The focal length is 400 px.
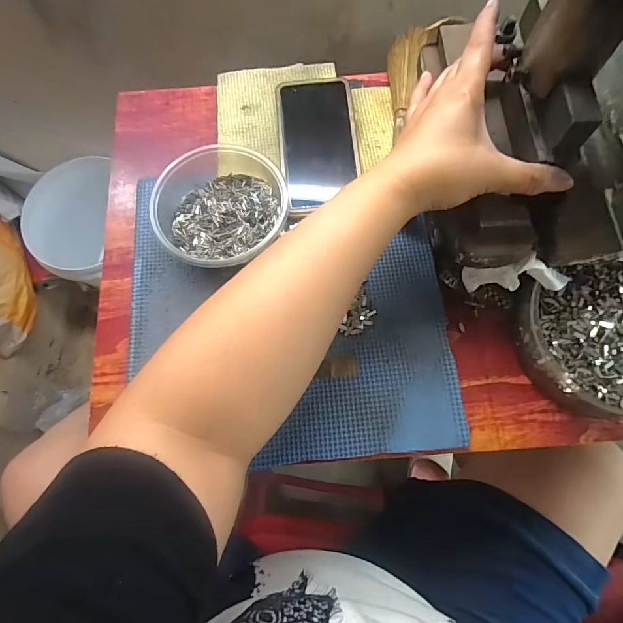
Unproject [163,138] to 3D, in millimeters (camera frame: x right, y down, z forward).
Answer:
(-157, -183, 423)

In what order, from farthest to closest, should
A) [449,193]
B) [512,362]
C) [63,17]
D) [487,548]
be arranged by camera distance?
[63,17] > [487,548] > [512,362] > [449,193]

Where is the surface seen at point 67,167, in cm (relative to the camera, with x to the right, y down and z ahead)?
(-52.4, -30.9, 85.8)

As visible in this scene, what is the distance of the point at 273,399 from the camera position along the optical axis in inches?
9.34

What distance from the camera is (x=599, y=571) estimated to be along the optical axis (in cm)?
39.8

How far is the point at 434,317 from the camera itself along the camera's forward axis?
34.5 cm

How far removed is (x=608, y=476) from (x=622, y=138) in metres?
0.343

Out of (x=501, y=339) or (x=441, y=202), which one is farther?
(x=501, y=339)

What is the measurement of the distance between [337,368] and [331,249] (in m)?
0.121

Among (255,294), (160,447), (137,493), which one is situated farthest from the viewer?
(255,294)

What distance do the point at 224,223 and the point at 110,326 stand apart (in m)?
0.142

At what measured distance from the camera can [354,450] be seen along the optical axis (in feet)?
1.038

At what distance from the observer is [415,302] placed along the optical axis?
34.9 centimetres

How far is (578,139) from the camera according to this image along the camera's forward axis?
252 millimetres

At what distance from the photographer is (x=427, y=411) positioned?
0.321 m

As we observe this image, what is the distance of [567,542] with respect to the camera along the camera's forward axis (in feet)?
1.298

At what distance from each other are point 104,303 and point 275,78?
29.8cm

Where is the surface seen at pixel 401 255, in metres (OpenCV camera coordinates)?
(0.082, -0.051, 0.364)

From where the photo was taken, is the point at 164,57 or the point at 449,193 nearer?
the point at 449,193

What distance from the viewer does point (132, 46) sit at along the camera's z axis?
594 millimetres

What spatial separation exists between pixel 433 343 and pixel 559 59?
209 millimetres

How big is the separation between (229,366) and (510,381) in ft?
0.795

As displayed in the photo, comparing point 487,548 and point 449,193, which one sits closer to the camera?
point 449,193
